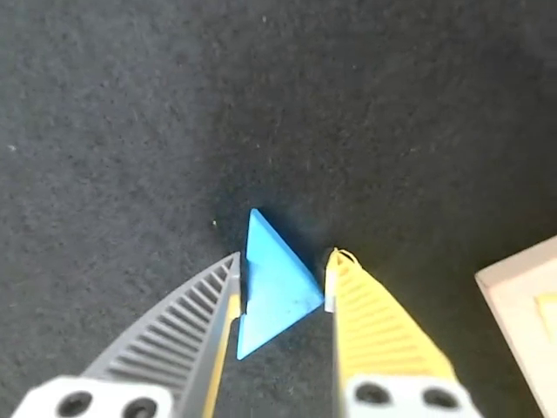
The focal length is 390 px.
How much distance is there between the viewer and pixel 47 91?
0.09 m

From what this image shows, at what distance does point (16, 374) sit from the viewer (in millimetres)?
130

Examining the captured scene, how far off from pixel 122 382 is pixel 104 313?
4.7cm

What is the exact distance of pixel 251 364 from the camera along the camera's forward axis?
0.407 feet

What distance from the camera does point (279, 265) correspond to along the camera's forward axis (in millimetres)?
108

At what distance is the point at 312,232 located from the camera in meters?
0.10

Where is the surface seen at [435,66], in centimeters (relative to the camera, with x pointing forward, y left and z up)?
(8.7, -3.6, 3.0)

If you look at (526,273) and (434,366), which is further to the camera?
(526,273)

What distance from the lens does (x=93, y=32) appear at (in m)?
0.09

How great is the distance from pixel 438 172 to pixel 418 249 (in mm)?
21

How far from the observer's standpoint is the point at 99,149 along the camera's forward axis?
98 millimetres

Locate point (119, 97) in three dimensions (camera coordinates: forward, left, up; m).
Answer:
(0.093, 0.035, 0.025)

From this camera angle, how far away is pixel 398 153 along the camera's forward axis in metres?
0.10

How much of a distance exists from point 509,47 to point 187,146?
7.4cm

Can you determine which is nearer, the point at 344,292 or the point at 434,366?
the point at 434,366

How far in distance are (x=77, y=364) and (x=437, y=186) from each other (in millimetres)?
120

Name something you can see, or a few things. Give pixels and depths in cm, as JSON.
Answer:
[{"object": "tray", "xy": [515, 295], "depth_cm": 10.5}, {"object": "small blue triangle", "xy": [274, 288], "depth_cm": 11.0}]

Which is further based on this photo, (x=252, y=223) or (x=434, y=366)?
(x=252, y=223)
